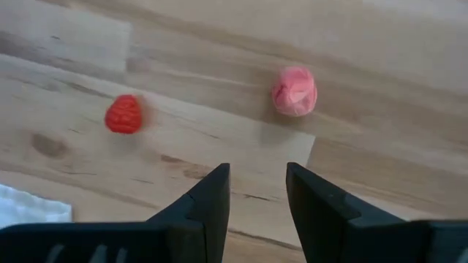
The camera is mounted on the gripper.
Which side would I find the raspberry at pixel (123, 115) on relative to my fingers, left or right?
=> Left.
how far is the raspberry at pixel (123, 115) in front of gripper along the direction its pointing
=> Approximately 2.3 inches.
